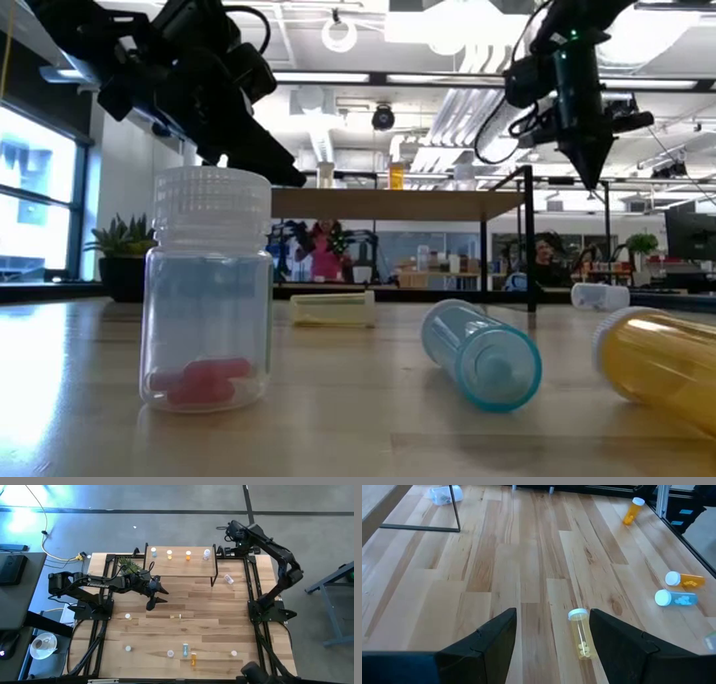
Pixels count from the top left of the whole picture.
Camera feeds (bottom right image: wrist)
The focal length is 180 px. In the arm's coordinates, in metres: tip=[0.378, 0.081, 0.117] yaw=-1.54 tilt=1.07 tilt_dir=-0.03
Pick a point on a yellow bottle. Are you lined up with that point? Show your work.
Yellow bottle: pixel (580, 634)
Going straight down, the gripper lands at: (536, 675)
Gap right in the picture ≈ 0.060 m
Gap up in the picture ≈ 0.054 m
Picture right, in the arm's axes = (cos(yaw), sin(yaw)) = (cos(-1.54), sin(-1.54)) = (0.031, -1.000)
Picture up, in the arm's axes = (-sin(yaw), cos(yaw)) = (1.000, 0.031)
Move = gap right × picture right + gap up × picture up = 0.060 × (0.031, -1.000) + 0.054 × (1.000, 0.031) = (0.056, -0.058) m
Goal = tip + move = (0.378, 0.081) + (0.056, -0.058) = (0.434, 0.023) m
Length of the move = √(0.056² + (-0.058)²) = 0.081 m
Lined up (within 0.02 m)? 0.081 ≥ 0.02, so no
